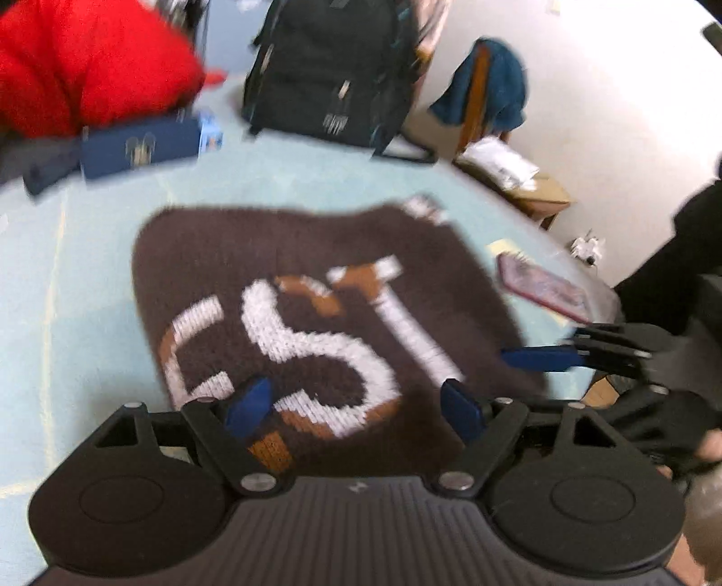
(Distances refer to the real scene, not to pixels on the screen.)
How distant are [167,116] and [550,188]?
136.3cm

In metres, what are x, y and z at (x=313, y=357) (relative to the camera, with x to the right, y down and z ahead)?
(-0.022, 0.026, 0.166)

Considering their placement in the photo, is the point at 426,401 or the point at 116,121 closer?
the point at 426,401

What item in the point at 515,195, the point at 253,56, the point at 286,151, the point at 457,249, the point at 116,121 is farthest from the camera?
the point at 253,56

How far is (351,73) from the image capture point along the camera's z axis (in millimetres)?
529

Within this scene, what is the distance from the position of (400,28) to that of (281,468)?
27.71 inches

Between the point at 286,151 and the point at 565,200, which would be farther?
the point at 565,200

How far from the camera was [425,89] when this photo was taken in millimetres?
1595

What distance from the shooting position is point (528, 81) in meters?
1.157

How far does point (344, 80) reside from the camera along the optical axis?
536mm

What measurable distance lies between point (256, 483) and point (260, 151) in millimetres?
557

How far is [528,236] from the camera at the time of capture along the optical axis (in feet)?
1.749

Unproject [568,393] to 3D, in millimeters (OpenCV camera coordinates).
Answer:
(217, 91, 291)

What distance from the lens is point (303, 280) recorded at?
0.658ft

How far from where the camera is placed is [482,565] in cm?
3.9

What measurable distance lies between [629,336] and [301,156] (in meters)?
0.527

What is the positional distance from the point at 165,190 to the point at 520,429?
0.459 meters

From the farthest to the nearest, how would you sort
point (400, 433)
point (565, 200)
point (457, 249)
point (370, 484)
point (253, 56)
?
1. point (253, 56)
2. point (565, 200)
3. point (457, 249)
4. point (400, 433)
5. point (370, 484)

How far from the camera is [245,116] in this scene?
1.925 feet

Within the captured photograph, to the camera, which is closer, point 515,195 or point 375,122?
point 375,122

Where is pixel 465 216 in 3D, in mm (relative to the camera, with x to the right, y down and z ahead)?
(171, -142, 506)

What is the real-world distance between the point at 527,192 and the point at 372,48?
79.3 centimetres

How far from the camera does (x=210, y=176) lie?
41.7 cm
